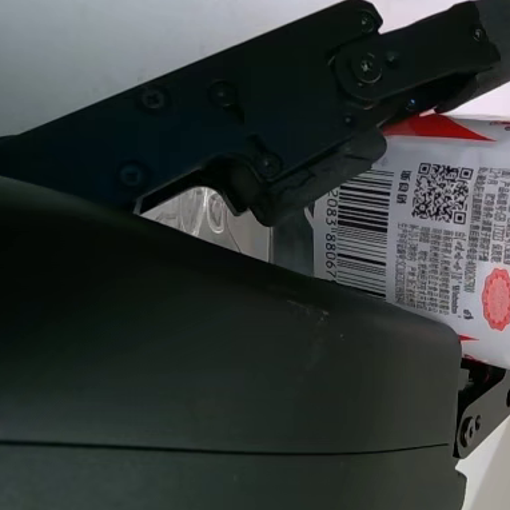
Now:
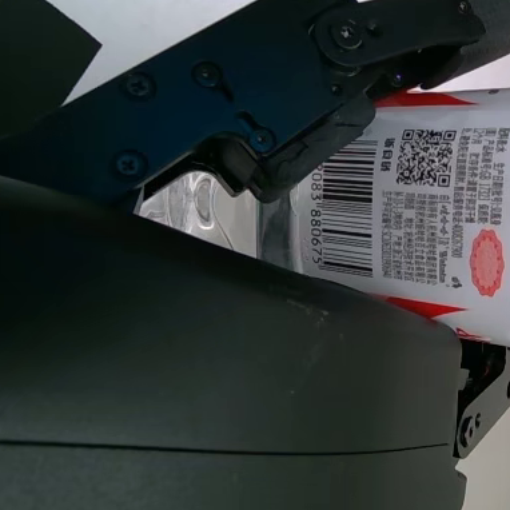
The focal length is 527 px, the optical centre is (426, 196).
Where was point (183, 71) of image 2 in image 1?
on the gripper
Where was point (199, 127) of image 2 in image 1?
on the gripper
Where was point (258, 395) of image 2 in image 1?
on the gripper
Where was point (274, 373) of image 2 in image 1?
on the gripper
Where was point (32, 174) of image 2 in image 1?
on the gripper
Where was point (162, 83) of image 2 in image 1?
on the gripper
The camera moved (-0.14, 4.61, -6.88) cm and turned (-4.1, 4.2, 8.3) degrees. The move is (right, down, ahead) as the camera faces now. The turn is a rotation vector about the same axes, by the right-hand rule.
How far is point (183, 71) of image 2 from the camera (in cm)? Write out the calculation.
Match in image 1: it moves with the camera, so can't triangulate
Depth by eye ≈ 7.1 cm
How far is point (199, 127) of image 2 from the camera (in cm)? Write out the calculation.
Match in image 1: it moves with the camera, so can't triangulate
Depth by eye ≈ 7.1 cm
